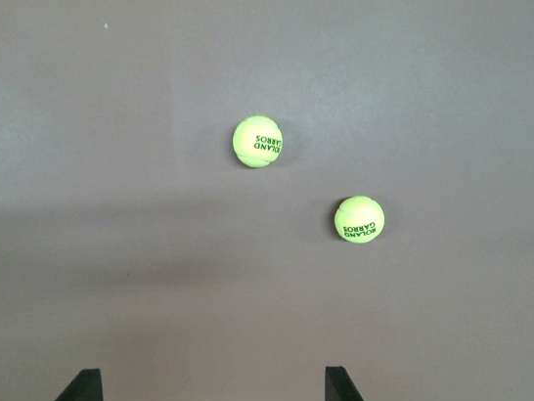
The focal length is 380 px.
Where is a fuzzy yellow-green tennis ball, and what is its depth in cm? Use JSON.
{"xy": [257, 139], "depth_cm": 49.1}
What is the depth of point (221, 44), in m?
0.523
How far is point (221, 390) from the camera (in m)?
0.650
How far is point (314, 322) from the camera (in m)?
0.620
